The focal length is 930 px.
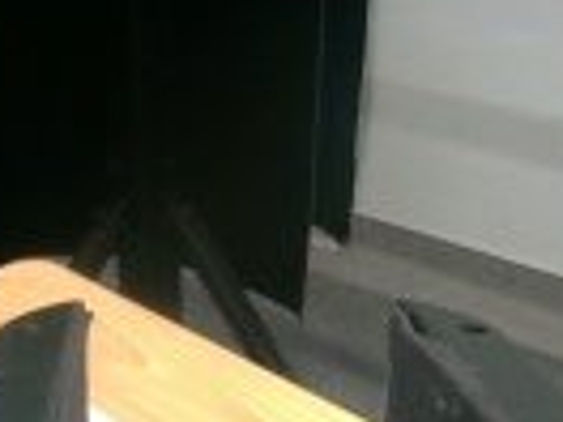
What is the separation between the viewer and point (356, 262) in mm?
1876

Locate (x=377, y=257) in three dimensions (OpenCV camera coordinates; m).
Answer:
(0.186, 0.098, 1.902)

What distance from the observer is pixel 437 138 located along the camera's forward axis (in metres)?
1.734

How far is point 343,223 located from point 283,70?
2.103ft

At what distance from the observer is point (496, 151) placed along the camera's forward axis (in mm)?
1674

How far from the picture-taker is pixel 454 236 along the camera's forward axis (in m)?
1.783

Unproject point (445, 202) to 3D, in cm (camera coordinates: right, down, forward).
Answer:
(29.4, -1.0, 177.2)

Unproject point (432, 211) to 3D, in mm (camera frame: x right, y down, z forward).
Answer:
(276, 5, 1797)

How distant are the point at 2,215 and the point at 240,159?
400mm

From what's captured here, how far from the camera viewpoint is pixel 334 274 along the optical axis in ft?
6.033

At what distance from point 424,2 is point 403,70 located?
0.412 ft

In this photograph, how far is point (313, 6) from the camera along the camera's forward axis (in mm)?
1236

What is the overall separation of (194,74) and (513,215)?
666 millimetres

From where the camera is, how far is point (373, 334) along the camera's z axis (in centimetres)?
164.5

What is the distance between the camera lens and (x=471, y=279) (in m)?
1.786

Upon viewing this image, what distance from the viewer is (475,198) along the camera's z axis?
1.728 meters
